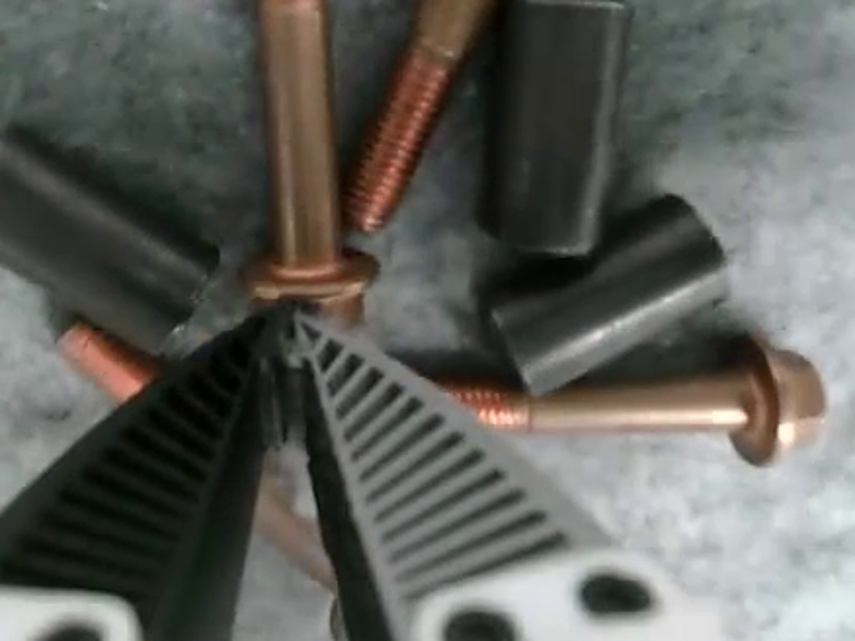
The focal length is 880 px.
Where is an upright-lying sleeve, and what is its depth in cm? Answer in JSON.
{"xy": [555, 124], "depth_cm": 11.9}
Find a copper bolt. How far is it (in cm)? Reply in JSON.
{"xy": [293, 67], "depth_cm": 12.0}
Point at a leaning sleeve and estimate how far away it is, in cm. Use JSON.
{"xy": [82, 247], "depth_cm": 12.4}
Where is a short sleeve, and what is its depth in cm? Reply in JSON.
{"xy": [608, 290], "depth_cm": 13.0}
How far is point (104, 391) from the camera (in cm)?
13.9
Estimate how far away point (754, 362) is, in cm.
13.9
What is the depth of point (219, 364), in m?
0.12
